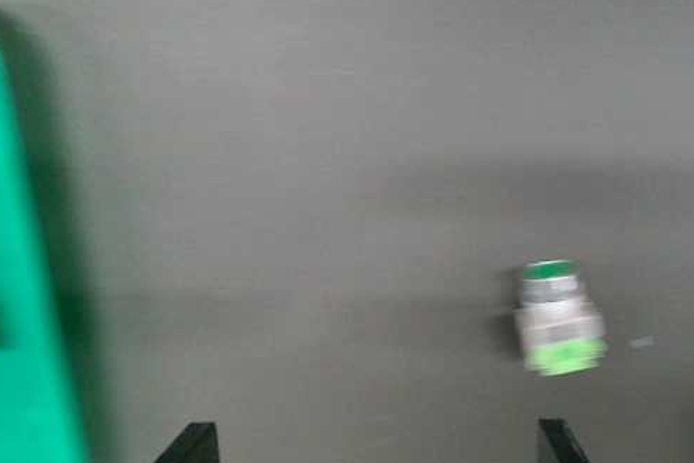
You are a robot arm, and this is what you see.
Q1. For the shortest reach from an image edge to the green button seen at 559,319, should the arm enter from the left or right edge?
A1. right

Q2. On a round trip from its current spot to the green button seen at 559,319 and back, does the gripper's return leg head left in the camera view?
A2. yes

Q3. Swinging the camera left or right: which one points it more away from the green tray seen at 2,328?
A3. right

